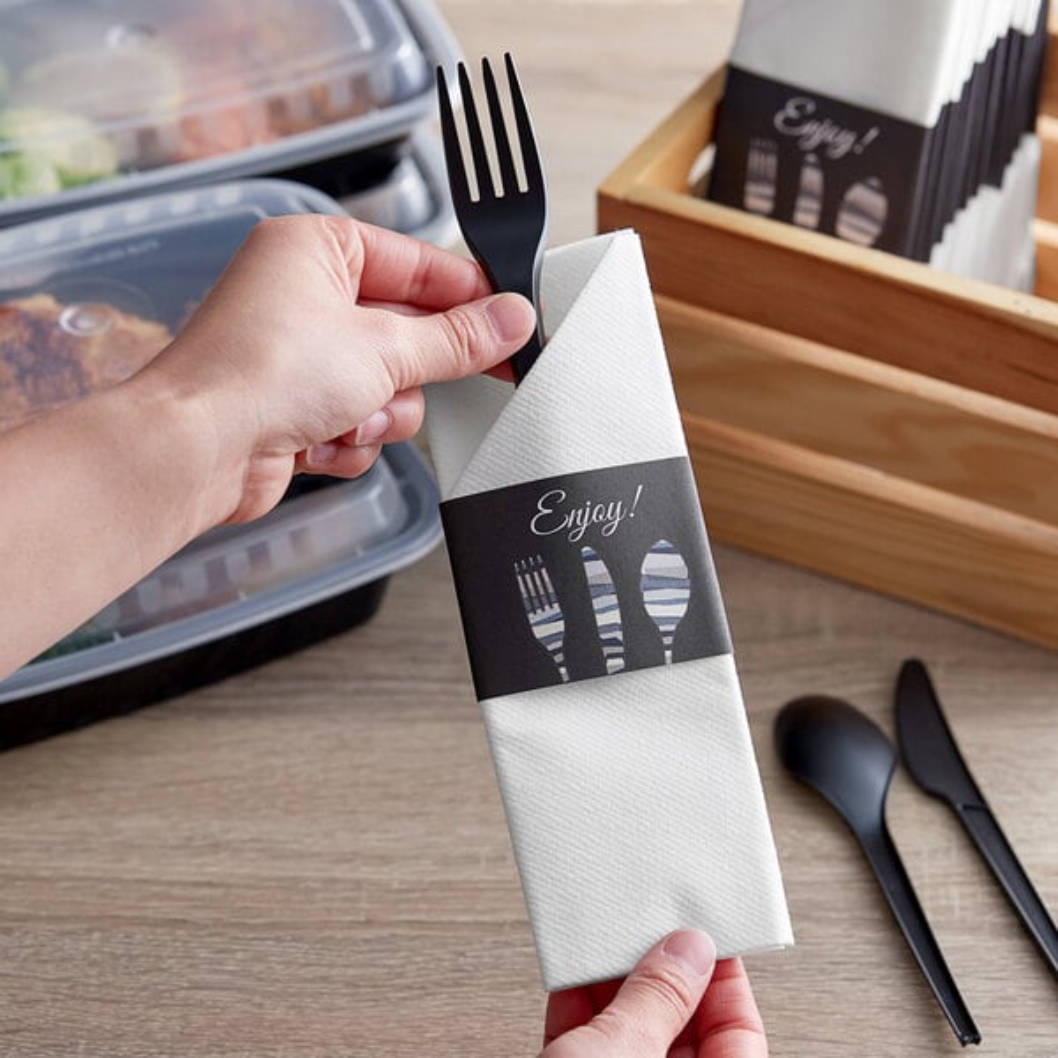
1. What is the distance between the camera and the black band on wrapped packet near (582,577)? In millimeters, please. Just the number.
663
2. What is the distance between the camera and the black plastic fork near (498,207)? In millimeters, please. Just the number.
687
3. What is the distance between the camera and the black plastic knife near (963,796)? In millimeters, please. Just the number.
796
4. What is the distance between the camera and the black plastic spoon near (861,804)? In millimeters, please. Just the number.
791
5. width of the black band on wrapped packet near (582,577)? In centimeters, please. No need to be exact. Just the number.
7
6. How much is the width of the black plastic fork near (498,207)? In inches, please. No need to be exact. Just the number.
1
